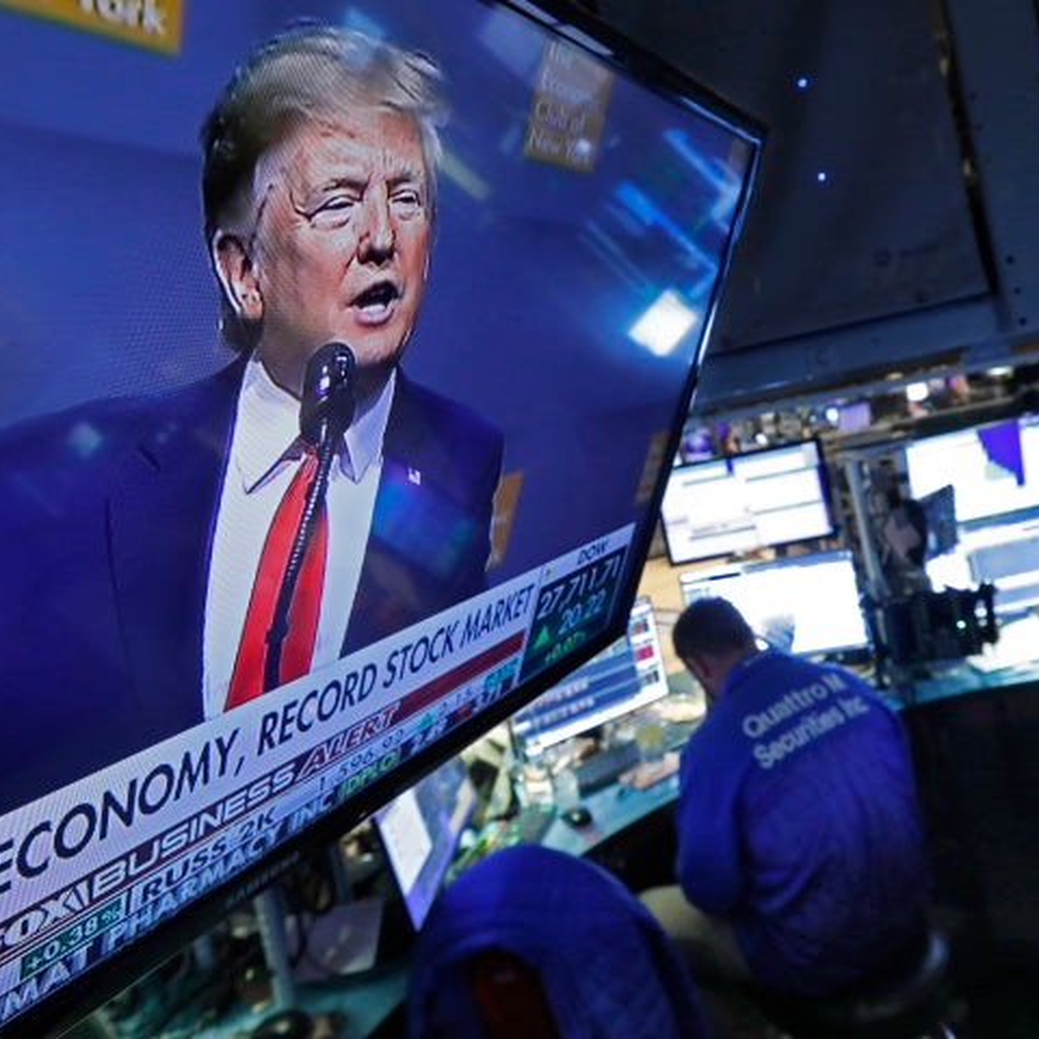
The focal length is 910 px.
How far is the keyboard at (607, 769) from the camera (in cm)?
275.2
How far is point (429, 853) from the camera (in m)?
2.041
